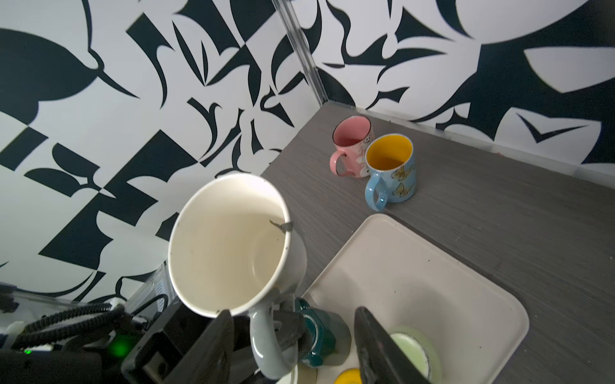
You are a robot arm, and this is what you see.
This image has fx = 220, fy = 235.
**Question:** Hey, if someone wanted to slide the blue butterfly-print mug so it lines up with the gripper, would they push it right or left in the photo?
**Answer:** left

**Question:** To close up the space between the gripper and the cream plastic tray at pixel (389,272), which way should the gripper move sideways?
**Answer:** right

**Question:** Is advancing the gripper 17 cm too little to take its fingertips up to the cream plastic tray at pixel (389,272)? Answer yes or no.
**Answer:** yes

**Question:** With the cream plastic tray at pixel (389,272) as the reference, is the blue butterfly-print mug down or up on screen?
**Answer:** up

